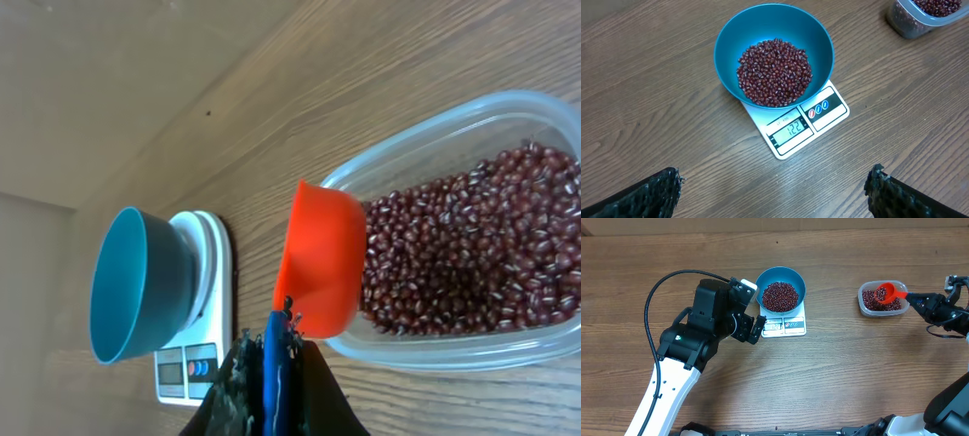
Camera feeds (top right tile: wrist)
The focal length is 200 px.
What is the forward (approach-axis) distance from the jaw tips to the bowl at <763, 25>?
Around 28.4cm
What's the sideways correction so the jaws line up with the bowl at <763, 25>?
Left 2.0cm
